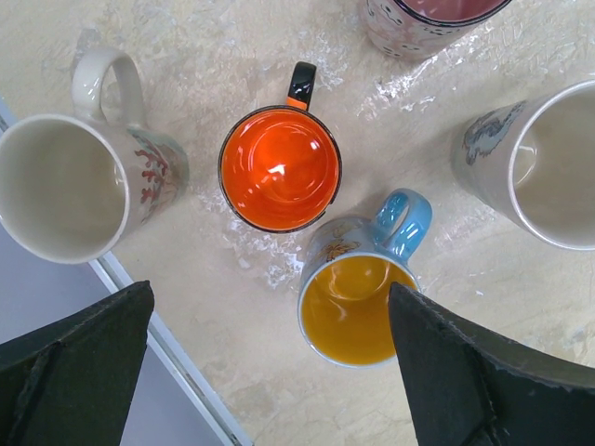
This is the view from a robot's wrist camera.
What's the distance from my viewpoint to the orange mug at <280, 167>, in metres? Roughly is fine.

About 0.36 m from the camera.

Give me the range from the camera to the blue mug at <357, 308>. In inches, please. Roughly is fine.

About 14 in from the camera.

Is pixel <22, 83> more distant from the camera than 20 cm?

yes

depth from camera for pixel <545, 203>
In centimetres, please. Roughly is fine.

31 cm.

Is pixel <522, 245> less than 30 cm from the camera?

no

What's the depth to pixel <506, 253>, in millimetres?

Looks like 368 mm.

